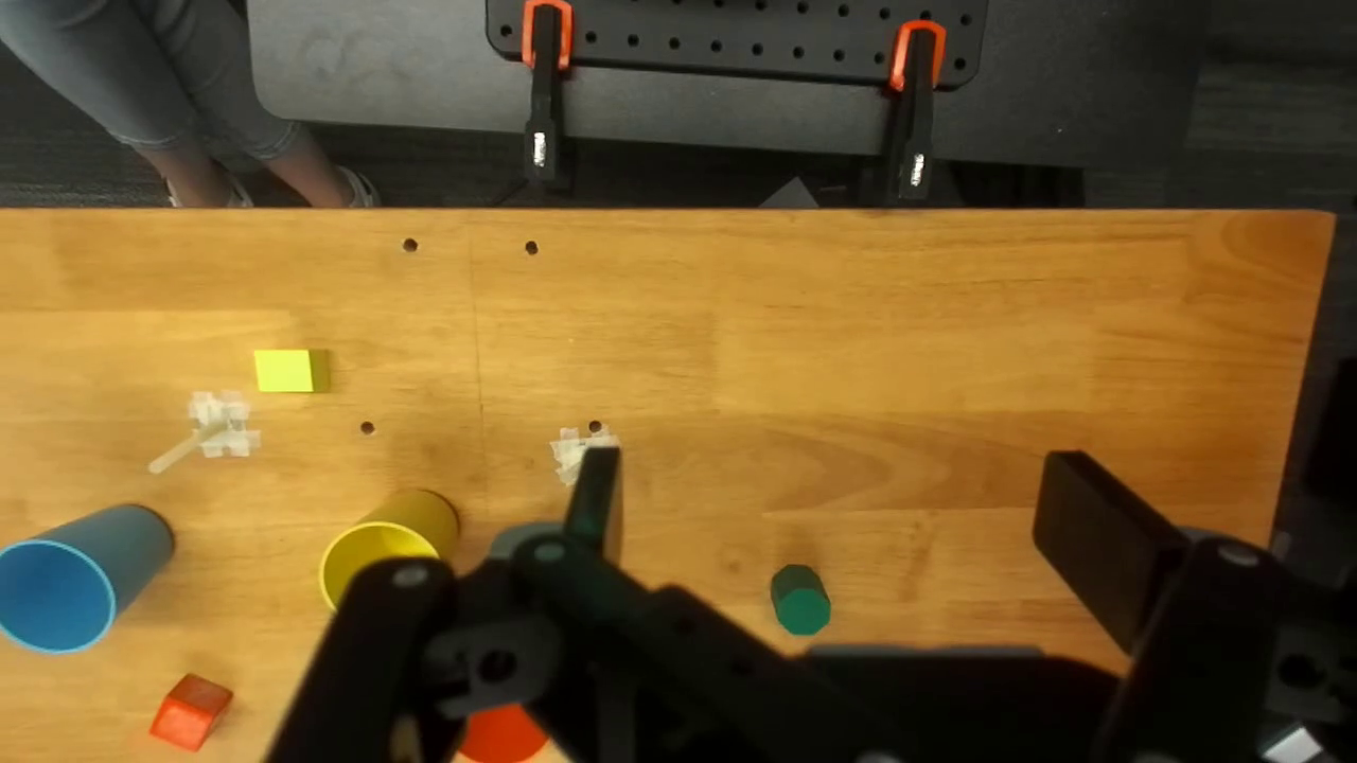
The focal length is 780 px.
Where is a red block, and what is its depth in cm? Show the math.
Pixel: (195, 703)
Edges: (165, 699), (214, 724)
Size in the image = √((214 - 165)² + (724 - 699)²) = 55 px
Real size ≈ 3.9 cm
Depth = focal length × real size / size in the image = 780 × 3.9 / 55 = 55.3 cm
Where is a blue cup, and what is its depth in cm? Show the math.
Pixel: (54, 573)
Edges: (63, 524), (106, 632)
Size in the image = √((106 - 63)² + (632 - 524)²) = 116 px
Real size ≈ 7.4 cm
Depth = focal length × real size / size in the image = 780 × 7.4 / 116 = 49.8 cm
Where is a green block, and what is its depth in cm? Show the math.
Pixel: (798, 589)
Edges: (791, 564), (810, 635)
Size in the image = √((810 - 791)² + (635 - 564)²) = 73 px
Real size ≈ 5.1 cm
Depth = focal length × real size / size in the image = 780 × 5.1 / 73 = 54.5 cm
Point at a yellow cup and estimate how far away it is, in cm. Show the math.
Pixel: (407, 528)
Edges: (319, 569), (455, 513)
Size in the image = √((455 - 319)² + (569 - 513)²) = 147 px
Real size ≈ 9.4 cm
Depth = focal length × real size / size in the image = 780 × 9.4 / 147 = 49.9 cm
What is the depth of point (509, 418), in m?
0.55
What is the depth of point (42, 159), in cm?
118.5
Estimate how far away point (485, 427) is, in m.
0.55
